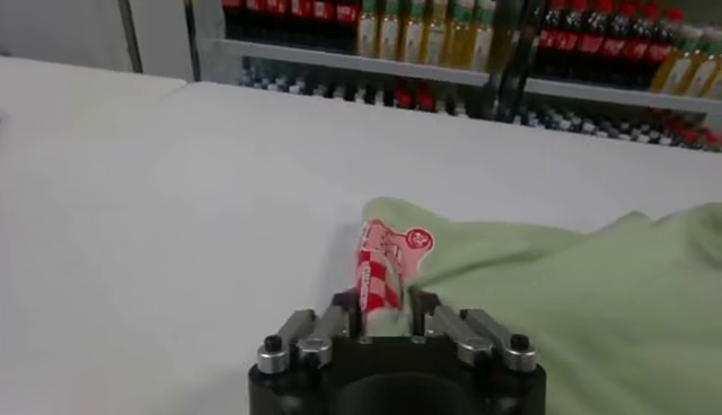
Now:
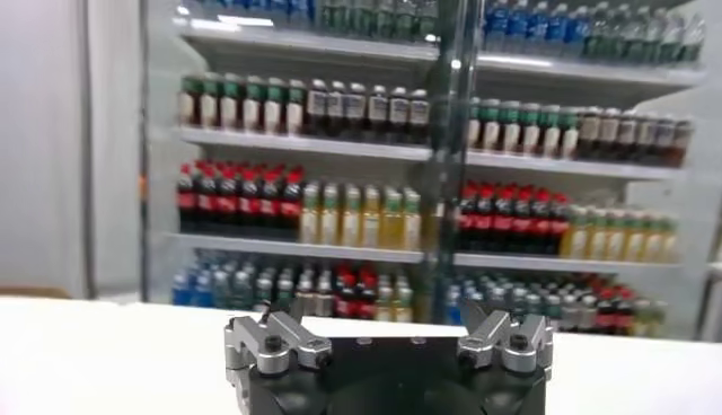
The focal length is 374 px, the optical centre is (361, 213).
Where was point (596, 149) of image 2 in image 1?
out of view
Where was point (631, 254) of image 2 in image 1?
out of view
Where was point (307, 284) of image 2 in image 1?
[361, 101]
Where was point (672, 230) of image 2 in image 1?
out of view
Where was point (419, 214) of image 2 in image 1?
[491, 28]
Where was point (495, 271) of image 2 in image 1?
[565, 104]
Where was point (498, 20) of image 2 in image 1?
out of view
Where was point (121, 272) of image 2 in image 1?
hidden
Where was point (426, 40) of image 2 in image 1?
out of view
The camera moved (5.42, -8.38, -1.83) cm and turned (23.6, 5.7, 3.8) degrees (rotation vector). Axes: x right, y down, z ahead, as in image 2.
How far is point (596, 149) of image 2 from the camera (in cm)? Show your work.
Match in image 1: out of view, so can't triangulate
Depth by eye ≈ 136.1 cm
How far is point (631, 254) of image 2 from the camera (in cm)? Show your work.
Match in image 1: out of view, so can't triangulate
Depth by eye ≈ 137.7 cm
